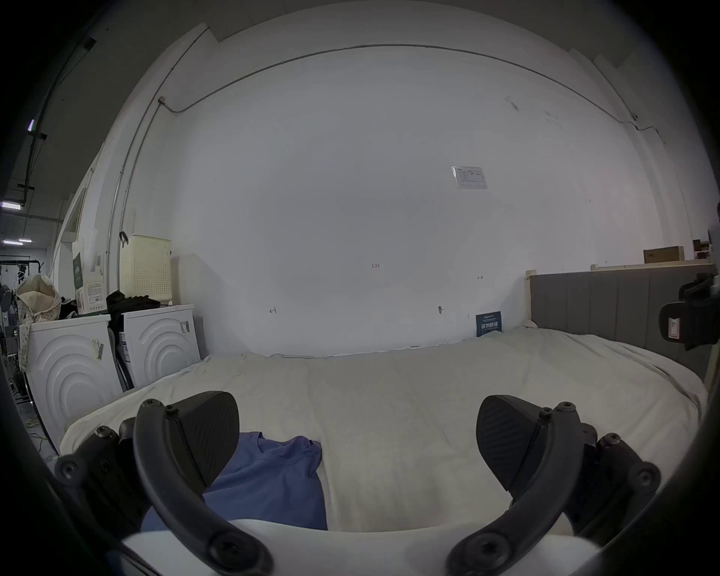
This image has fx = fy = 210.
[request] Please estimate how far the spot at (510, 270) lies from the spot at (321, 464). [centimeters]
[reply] 134.3 cm
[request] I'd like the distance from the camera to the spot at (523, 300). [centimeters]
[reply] 109.3 cm
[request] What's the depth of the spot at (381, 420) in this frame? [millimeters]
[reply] 463 mm
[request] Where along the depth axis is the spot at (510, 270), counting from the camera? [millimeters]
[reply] 1102 mm
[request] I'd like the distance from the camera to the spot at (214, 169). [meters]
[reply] 1.238 m
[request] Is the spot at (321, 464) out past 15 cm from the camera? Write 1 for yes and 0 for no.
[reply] 1
